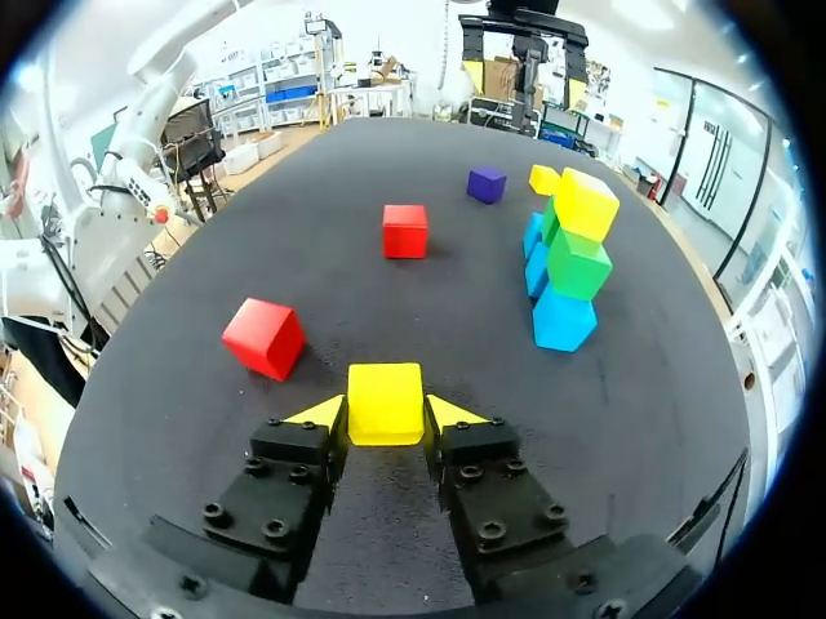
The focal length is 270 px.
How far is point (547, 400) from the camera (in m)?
0.127
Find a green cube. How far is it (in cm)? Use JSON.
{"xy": [581, 265], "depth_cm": 12.0}
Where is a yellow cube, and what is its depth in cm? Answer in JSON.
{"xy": [385, 393], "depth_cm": 10.5}
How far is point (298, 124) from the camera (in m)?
3.648
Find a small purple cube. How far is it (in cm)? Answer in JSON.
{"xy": [485, 181], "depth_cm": 24.9}
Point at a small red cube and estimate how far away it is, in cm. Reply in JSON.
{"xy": [265, 335], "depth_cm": 11.8}
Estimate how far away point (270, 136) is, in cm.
253.9
